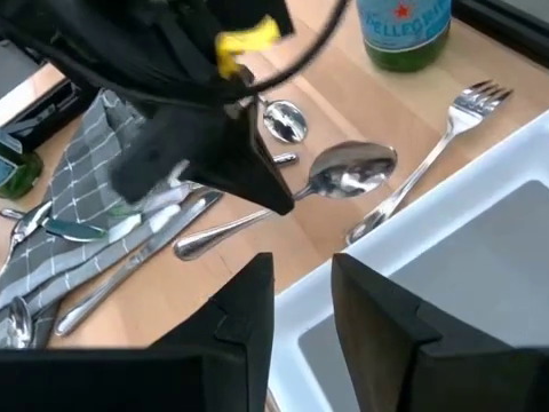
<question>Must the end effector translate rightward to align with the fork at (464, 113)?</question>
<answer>yes</answer>
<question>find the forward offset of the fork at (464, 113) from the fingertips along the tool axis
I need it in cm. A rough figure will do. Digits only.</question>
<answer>21</answer>
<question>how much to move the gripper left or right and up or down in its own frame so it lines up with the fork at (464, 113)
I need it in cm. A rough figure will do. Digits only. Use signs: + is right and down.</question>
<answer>[14, -2]</answer>
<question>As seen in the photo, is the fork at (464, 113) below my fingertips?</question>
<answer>no</answer>
